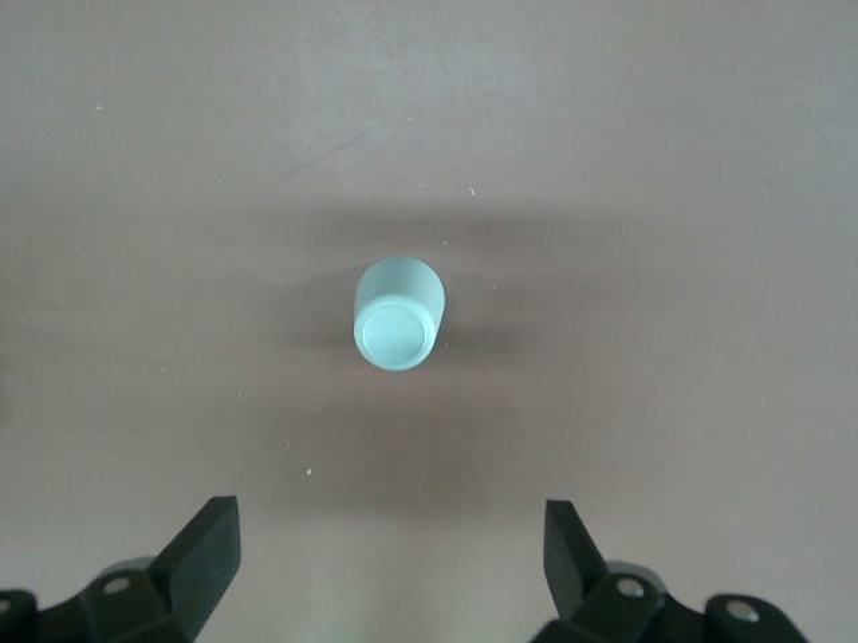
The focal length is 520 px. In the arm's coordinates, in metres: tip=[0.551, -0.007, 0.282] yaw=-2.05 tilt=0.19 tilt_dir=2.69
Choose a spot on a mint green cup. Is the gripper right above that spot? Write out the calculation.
Mint green cup: pixel (396, 314)
Going straight down, the gripper lands at: (411, 323)
Offset right in the image ~ -0.010 m
Offset up in the image ~ 0.007 m
Image right, in the arm's axes = (cos(yaw), sin(yaw)) = (cos(-2.05), sin(-2.05)) = (-0.461, -0.887)
Image up, in the arm's axes = (-sin(yaw), cos(yaw)) = (0.887, -0.461)
Move = offset right * image right + offset up * image up = -0.010 * (-0.461, -0.887) + 0.007 * (0.887, -0.461) = (0.011, 0.006) m
Target = tip + move = (0.551, -0.007) + (0.011, 0.006) = (0.562, -0.001) m
Length of the move = sqrt(0.011**2 + 0.006**2) = 0.013 m
Lined up (within 0.02 m)? 0.013 < 0.02, so yes
